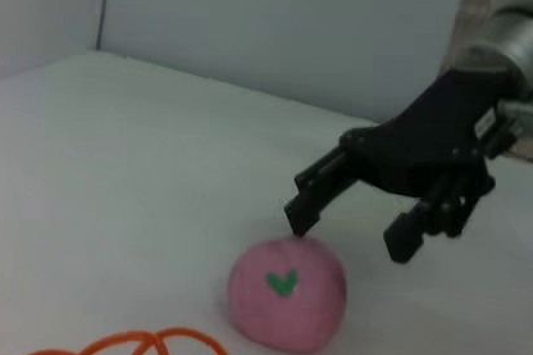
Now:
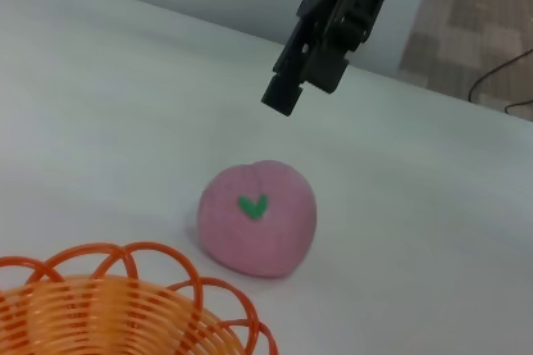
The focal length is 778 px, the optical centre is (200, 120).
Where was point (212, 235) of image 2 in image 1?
[242, 312]
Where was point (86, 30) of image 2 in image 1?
[114, 99]
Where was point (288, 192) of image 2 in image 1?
[316, 267]
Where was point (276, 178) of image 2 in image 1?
[303, 253]
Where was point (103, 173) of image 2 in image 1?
[134, 249]
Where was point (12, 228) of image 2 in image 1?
[47, 311]
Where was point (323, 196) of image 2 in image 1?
[353, 263]
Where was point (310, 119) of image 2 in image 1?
hidden
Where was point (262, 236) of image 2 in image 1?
[292, 312]
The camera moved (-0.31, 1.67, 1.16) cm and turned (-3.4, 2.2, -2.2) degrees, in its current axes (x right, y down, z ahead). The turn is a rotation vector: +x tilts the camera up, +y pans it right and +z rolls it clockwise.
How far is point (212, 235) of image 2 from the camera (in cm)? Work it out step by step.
Same point in image 1: (242, 312)
Lens distortion: small
Without the rotation = (242, 312) rotated by (3.4, -2.2, 2.2) degrees = (205, 264)
Disparity in y = 264 − 235 = 29 px
Pixels from centre = 264 − 120 = 144 px
Depth = (focal length × move down − pixels from centre × move ahead) ÷ disparity = (778 × 1.67 − 144 × 1.16) ÷ 29 = (1299.26 − 167.04) ÷ 29 = 1132.22 ÷ 29 = 39.0 cm
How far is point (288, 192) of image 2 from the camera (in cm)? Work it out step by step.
Same point in image 1: (316, 267)
Lens distortion: small
Without the rotation = (316, 267) rotated by (3.4, -2.2, 2.2) degrees = (280, 223)
Disparity in y = 223 − 192 = 31 px
Pixels from centre = 223 − 120 = 103 px
Depth = (focal length × move down − pixels from centre × move ahead) ÷ disparity = (778 × 1.67 − 103 × 1.16) ÷ 31 = (1299.26 − 119.48) ÷ 31 = 1179.78 ÷ 31 = 38.1 cm
